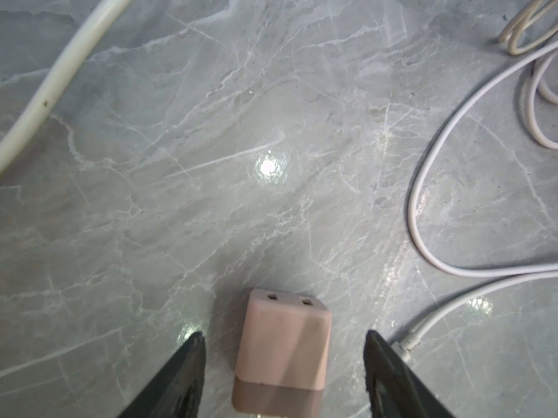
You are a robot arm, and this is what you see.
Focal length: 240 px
1. Quick check: how far is point (x=232, y=349) from the pink charger block near (x=282, y=354)?
Looks like 3.9 centimeters.
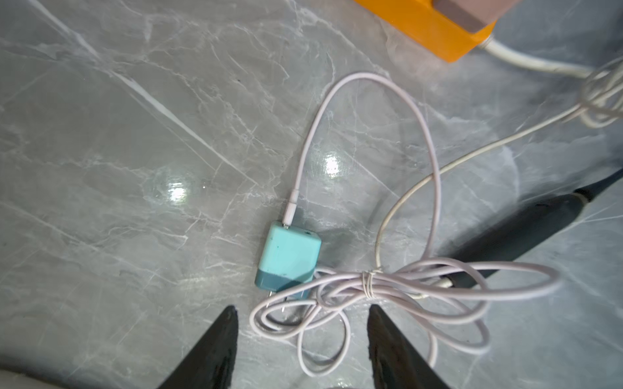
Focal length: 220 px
2. Quick check: how far is the teal charger plug near (x=288, y=252) from point (x=510, y=223)?
Looks like 20.7 centimeters.
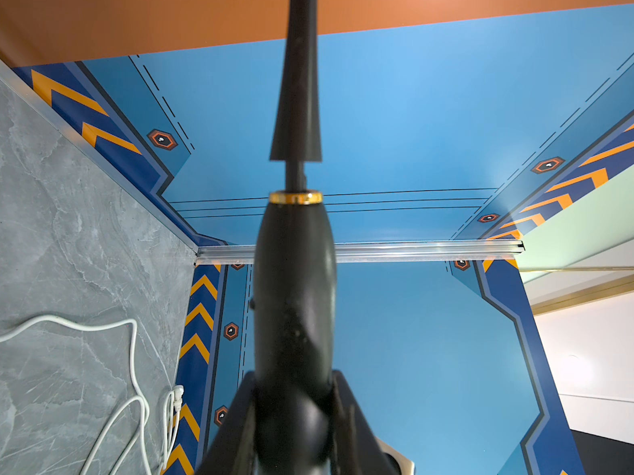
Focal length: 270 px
3. Quick check: how far is the black electric toothbrush near (x=293, y=286) from point (x=474, y=259)?
Looks like 89.6 centimeters.
